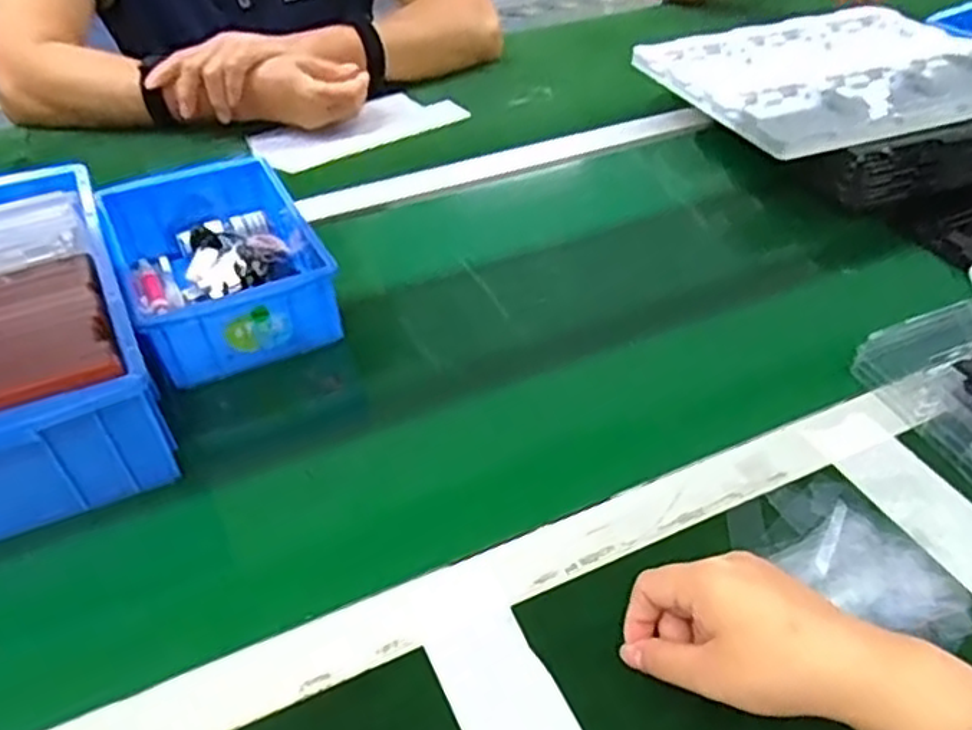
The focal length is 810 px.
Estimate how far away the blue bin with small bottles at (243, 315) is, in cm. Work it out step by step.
Edges: (195, 166), (258, 368)
Physical size: about 16.1 cm
Apparent size = sqrt((258 - 195)^2 + (368 - 166)^2) = 212 px
Distance from the camera = focal length * physical size / apparent size = 810 * 16.1 / 212 = 61.5 cm
